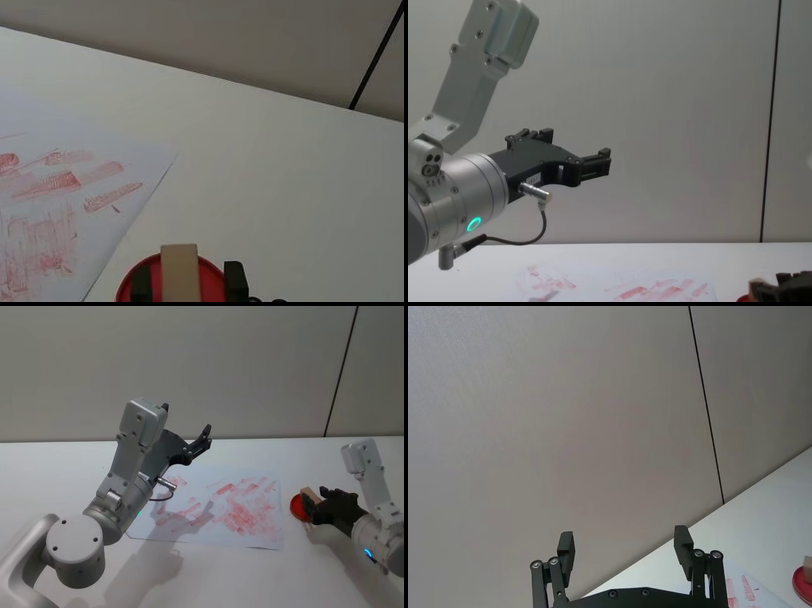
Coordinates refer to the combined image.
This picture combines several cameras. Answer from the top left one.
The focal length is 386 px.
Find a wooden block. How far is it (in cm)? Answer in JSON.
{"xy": [180, 299], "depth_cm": 16.2}
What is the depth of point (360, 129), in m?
0.30
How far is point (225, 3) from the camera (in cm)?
30.2
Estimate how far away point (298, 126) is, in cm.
29.9
